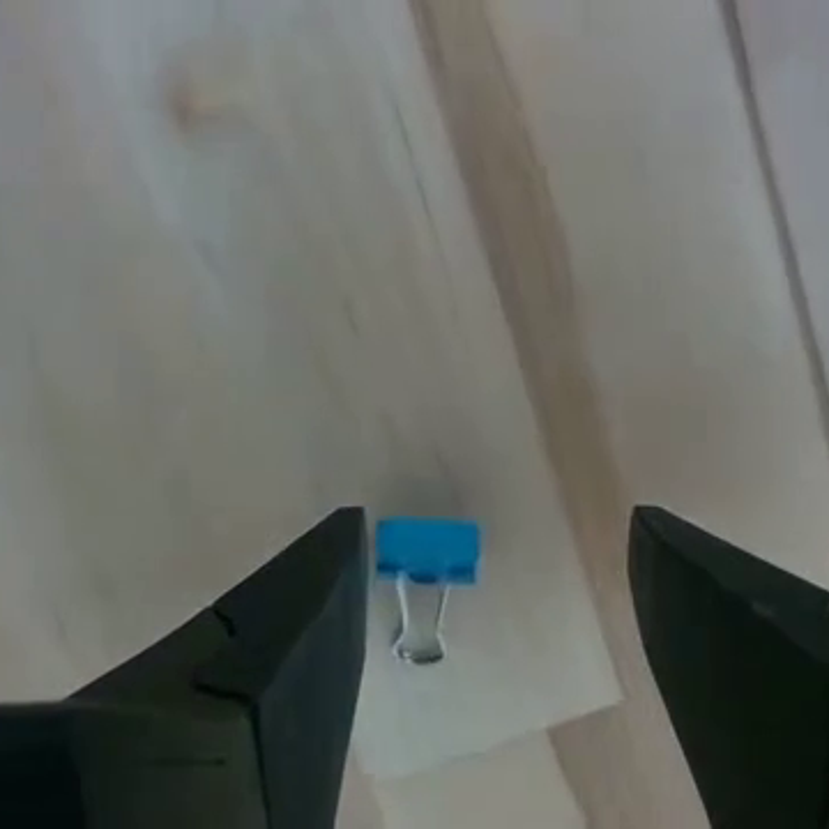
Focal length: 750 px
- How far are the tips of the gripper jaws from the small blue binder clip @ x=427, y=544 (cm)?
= 1.5
